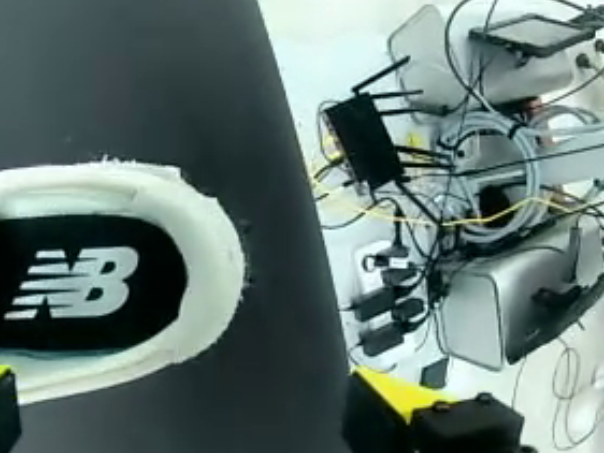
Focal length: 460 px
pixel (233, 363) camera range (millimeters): 235
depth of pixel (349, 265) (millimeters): 972
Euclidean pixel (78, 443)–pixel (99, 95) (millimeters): 192
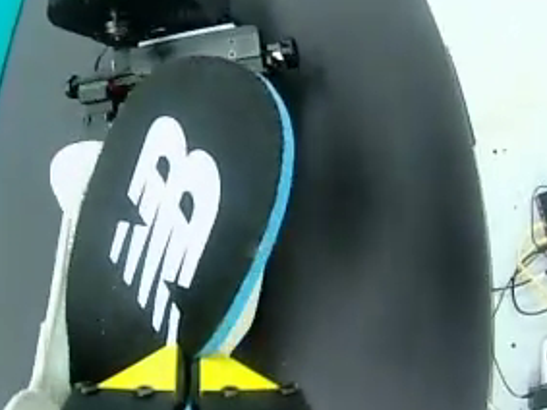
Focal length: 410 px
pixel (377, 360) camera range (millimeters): 211
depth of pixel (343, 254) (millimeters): 229
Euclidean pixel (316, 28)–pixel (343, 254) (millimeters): 154
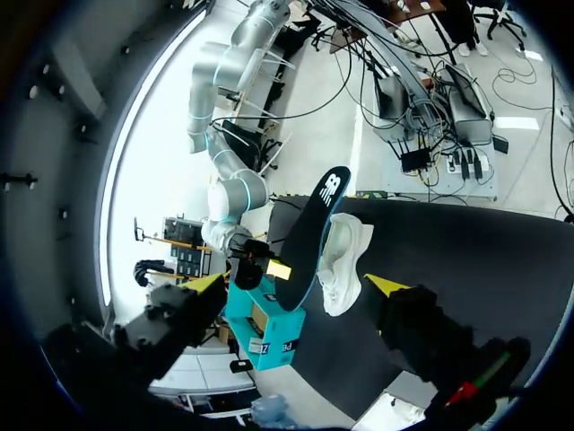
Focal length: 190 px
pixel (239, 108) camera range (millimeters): 2766
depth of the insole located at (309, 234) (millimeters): 301
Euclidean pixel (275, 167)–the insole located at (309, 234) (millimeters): 2592
